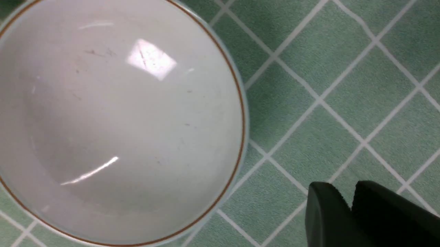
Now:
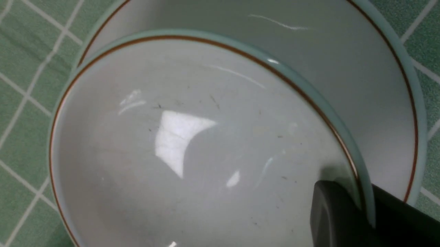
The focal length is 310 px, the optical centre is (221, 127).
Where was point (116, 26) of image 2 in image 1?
out of view
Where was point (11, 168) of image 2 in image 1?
out of view
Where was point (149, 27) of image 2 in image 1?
out of view
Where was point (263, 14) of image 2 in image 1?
out of view
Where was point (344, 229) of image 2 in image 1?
on the gripper
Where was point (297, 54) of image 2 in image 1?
out of view
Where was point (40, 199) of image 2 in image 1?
out of view
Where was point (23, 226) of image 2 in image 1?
out of view
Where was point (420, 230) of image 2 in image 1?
on the gripper
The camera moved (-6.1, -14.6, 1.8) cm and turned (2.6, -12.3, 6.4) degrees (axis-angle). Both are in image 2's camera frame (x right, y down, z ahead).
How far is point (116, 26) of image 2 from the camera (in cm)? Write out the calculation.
Same point in image 1: out of view, so can't triangulate
Estimated depth ≈ 16.3 cm
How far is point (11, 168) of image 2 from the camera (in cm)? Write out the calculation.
Same point in image 1: out of view, so can't triangulate
Estimated depth ≈ 19.5 cm
